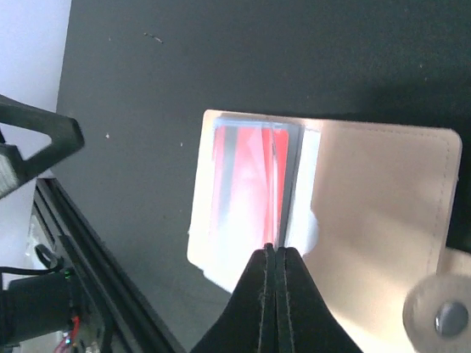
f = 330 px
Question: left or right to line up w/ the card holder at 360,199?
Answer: right

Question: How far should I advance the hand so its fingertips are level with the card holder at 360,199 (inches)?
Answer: 1.6 inches

